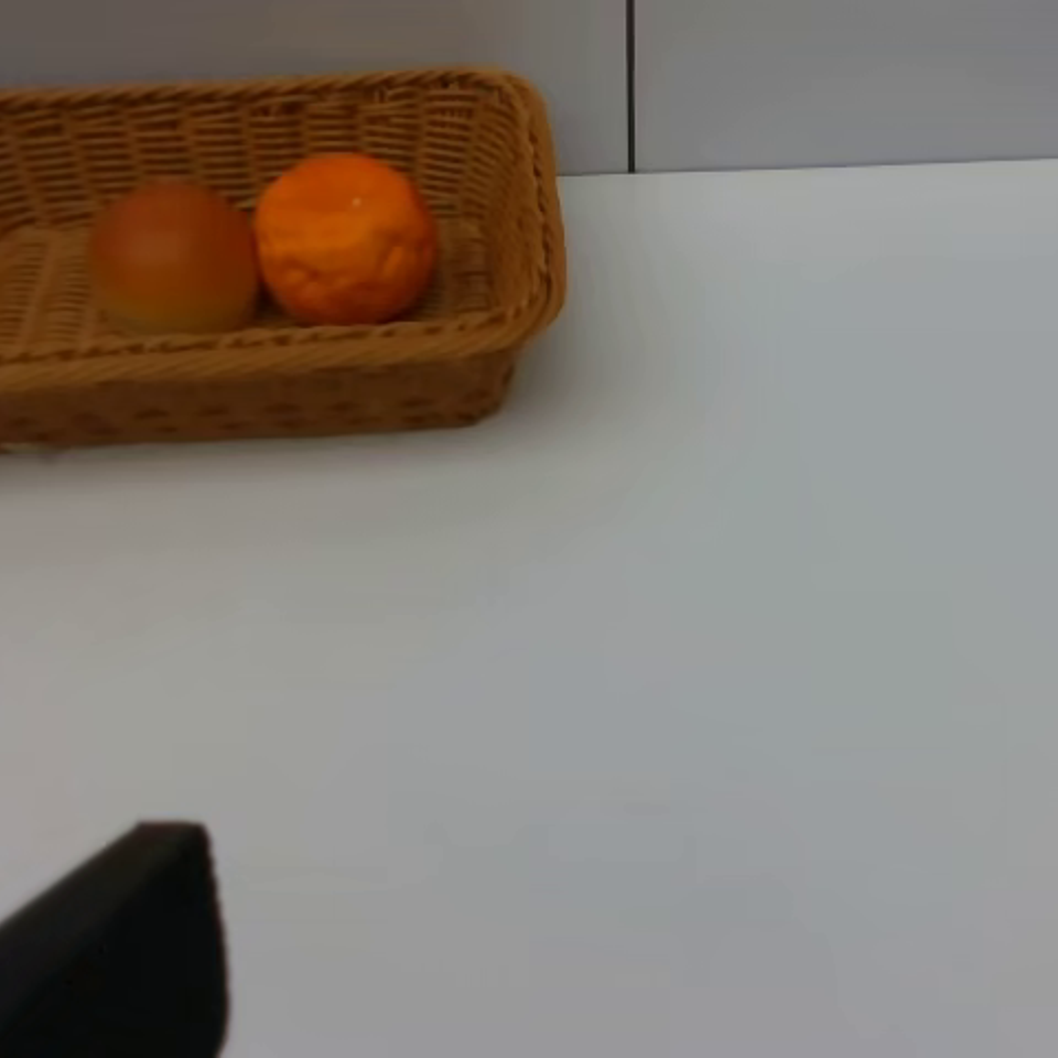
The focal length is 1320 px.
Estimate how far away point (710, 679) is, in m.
0.449
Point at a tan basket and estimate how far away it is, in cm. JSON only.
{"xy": [56, 380], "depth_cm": 46.1}
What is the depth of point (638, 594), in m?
0.475
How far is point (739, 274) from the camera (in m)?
0.598
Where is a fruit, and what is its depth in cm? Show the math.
Pixel: (344, 230)
Endpoints: (258, 239), (435, 239)
Apparent size = 435 − 258 = 177 px
True size ≈ 6.8 cm
Distance from the camera = focal length × true size ÷ apparent size = 1320 × 6.8 ÷ 177 = 50.7 cm
